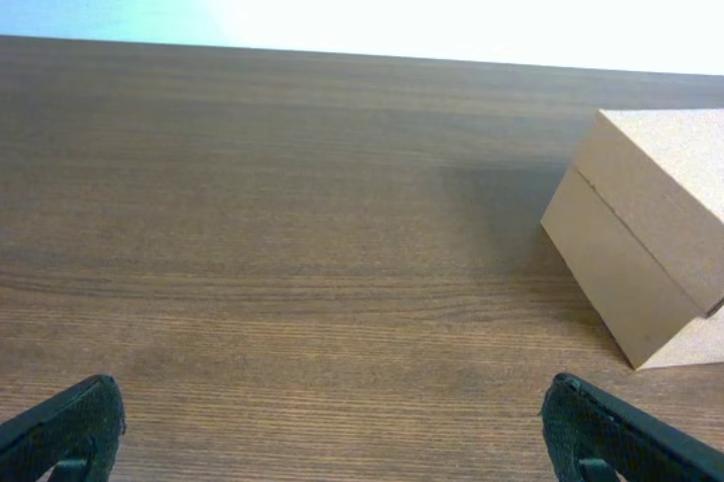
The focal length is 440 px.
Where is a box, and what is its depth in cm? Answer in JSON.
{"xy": [653, 220], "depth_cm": 24.1}
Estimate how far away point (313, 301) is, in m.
0.28
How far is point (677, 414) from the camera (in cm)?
24.2
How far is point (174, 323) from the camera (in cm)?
26.7
